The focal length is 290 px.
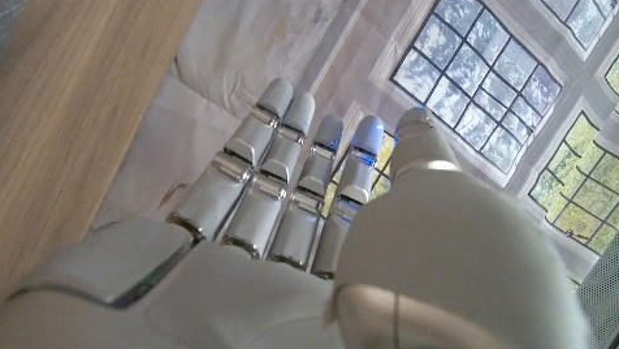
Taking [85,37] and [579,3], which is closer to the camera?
[85,37]

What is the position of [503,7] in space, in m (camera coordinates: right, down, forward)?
(0.301, -0.238, 0.477)

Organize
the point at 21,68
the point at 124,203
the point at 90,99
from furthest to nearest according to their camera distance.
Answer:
1. the point at 124,203
2. the point at 90,99
3. the point at 21,68

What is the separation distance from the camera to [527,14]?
0.485m

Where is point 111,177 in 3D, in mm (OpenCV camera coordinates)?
(-297, 5, 424)

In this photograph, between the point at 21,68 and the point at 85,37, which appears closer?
the point at 21,68

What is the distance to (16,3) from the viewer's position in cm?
18.7

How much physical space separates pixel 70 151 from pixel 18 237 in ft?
0.319

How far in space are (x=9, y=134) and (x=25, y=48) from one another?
2.63 inches

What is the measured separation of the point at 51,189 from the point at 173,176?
0.155 m

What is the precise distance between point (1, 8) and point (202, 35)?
277 mm

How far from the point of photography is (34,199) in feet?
0.936

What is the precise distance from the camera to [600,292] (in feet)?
3.549

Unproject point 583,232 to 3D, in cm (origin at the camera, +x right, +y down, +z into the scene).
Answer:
(54.9, 11.0, 59.3)

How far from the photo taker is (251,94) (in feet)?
1.474

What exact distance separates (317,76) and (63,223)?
15.50 inches

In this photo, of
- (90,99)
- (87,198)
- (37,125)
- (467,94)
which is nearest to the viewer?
(37,125)

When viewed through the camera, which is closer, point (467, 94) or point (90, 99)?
point (90, 99)

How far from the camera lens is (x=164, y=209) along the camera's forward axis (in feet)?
1.454

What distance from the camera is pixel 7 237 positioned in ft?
0.897

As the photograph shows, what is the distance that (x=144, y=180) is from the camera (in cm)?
44.0

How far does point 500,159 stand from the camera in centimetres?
51.5

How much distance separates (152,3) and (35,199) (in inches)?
8.94
